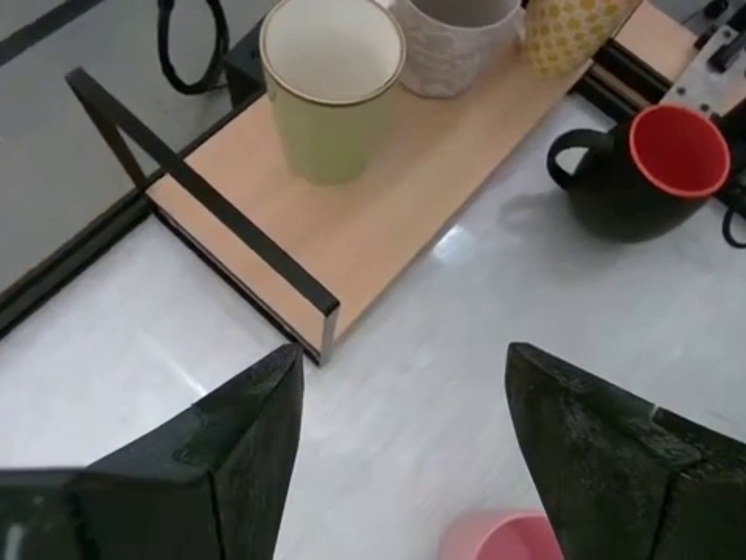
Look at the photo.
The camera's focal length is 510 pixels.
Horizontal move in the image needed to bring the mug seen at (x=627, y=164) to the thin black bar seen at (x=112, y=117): left.
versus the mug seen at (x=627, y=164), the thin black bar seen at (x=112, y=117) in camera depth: closer
